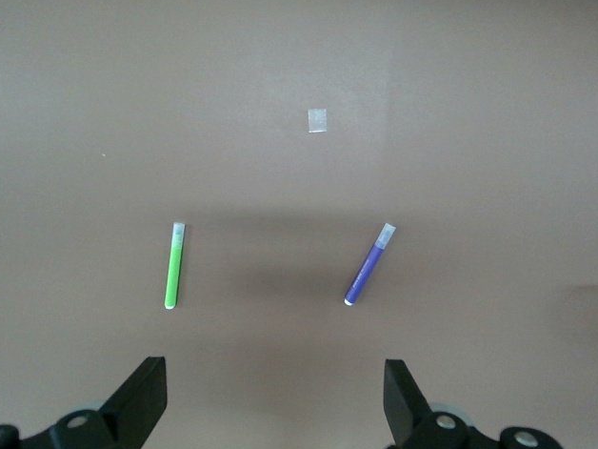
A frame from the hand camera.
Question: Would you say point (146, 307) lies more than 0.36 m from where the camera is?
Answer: Yes.

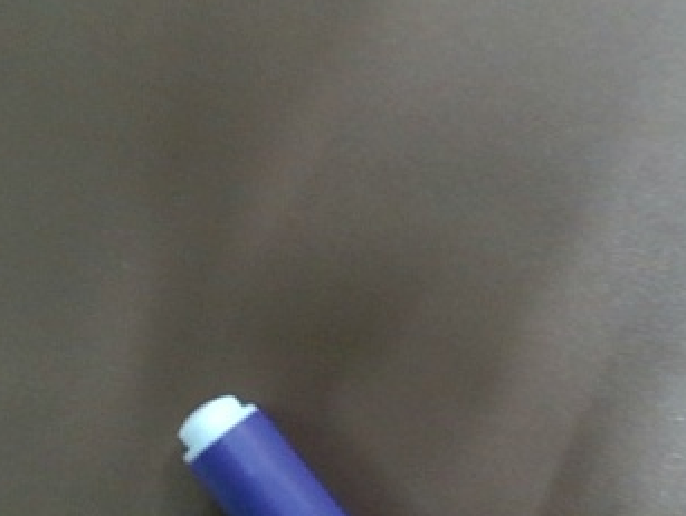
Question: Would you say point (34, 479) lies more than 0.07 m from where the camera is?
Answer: Yes.

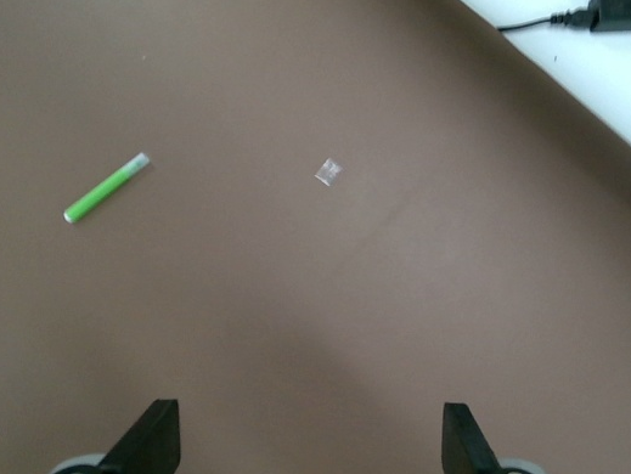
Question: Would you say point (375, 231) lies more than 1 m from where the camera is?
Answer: No.

